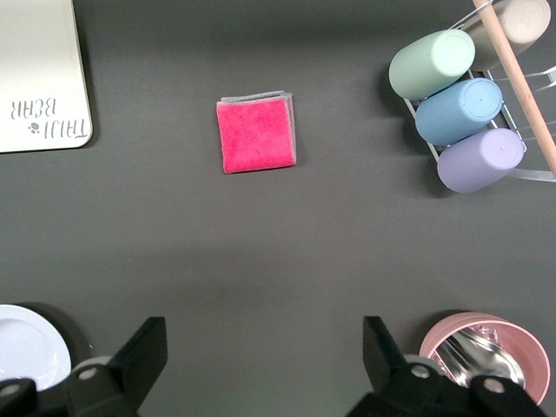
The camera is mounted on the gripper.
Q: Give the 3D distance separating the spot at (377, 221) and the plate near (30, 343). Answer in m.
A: ~0.705 meters
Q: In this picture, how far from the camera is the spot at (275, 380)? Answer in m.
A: ~0.648 meters
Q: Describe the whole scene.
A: A dark grey surface is seen from above, with a folded cloth near the middle and several cups lying in a wire rack at the upper right. A cream item with printed lettering sits at the upper left, a white dish at the lower left, and a pink container holding something shiny at the lower right. Two black gripper fingers reach in from the bottom edge.
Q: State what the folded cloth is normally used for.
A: It is normally used for wiping and cleaning surfaces.
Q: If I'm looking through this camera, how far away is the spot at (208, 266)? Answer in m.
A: ~0.614 meters
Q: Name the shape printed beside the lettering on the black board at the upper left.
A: The board is cream, not black; the shape looks like a small paw print.
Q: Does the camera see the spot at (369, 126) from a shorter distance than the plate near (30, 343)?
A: Yes
